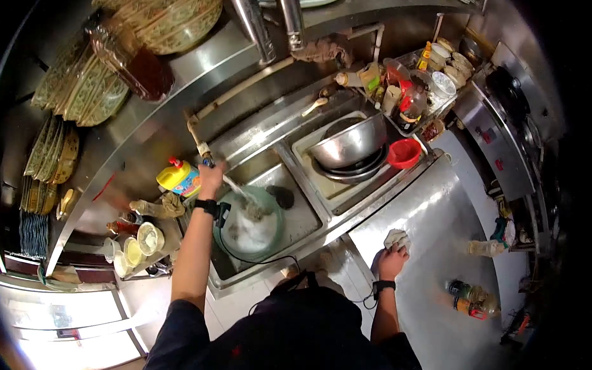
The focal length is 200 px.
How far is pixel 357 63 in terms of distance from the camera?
76.2 centimetres

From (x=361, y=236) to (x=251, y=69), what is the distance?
2.371ft

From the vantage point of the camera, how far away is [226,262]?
0.867 meters

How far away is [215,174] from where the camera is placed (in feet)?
1.570

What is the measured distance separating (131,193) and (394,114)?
1354 millimetres

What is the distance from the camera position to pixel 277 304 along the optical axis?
59.8cm

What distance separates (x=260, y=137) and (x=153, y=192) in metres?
0.610

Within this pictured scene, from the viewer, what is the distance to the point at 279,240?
0.825 m

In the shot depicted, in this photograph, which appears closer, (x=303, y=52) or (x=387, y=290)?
(x=387, y=290)

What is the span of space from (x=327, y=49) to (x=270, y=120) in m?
0.393

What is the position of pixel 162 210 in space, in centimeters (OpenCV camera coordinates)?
(-63.8, 12.9, 77.7)

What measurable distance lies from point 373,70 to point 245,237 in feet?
3.160

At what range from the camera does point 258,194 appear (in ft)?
2.995

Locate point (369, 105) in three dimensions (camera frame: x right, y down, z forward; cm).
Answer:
(43.6, -45.2, 101.2)

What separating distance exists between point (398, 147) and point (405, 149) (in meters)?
0.040

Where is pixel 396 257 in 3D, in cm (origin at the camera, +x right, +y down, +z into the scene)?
(34.0, 24.0, 55.9)

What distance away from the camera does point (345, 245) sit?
1.309 m

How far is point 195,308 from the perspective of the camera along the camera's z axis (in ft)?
0.954

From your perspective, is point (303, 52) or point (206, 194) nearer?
point (206, 194)

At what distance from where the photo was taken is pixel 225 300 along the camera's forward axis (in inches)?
50.33
